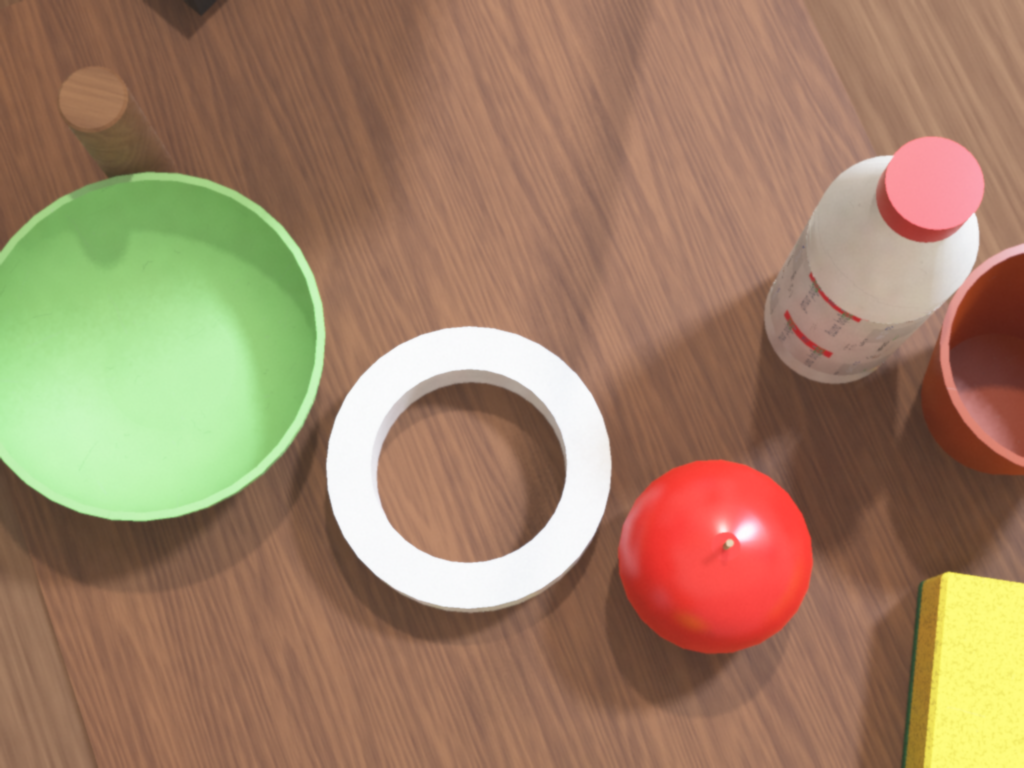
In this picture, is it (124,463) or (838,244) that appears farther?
(124,463)

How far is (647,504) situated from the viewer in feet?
1.789

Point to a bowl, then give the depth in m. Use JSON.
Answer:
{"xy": [153, 346], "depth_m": 0.608}

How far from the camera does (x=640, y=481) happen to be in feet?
1.961

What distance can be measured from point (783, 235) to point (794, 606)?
16.3cm

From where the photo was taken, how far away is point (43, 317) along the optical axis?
599 millimetres

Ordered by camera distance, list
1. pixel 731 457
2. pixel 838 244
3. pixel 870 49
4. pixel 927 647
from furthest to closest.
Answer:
pixel 870 49 → pixel 731 457 → pixel 927 647 → pixel 838 244

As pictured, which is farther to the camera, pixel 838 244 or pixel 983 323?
pixel 983 323

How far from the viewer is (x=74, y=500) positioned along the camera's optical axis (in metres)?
0.555

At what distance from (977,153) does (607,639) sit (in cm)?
25.7

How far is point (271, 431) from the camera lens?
58.6 centimetres

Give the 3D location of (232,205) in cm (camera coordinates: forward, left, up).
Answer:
(58.6, 10.9, 7.0)

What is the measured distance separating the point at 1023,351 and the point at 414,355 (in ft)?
0.805

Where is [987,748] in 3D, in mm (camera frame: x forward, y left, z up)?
(539, -171, -131)

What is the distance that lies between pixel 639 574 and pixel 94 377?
0.235 metres

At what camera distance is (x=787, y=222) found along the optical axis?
621 mm

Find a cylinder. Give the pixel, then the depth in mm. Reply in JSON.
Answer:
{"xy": [111, 124], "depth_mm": 548}

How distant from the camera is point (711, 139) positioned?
629 millimetres

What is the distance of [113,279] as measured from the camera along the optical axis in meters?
0.610
